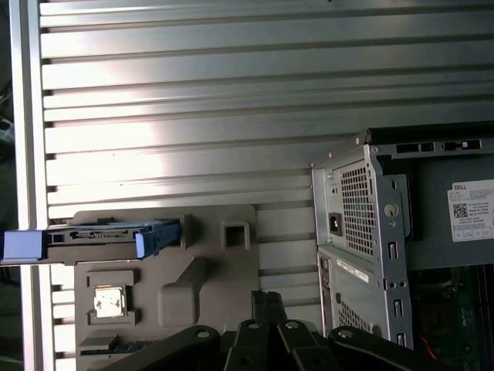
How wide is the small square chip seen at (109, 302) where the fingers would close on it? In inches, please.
approx. 1.4 inches
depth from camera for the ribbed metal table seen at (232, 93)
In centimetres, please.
approx. 37.9 centimetres
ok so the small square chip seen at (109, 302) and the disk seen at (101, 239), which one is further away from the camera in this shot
the small square chip
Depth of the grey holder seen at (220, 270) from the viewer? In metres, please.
approx. 0.365 metres
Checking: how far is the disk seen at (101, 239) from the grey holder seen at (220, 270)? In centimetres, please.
approx. 17.6 centimetres
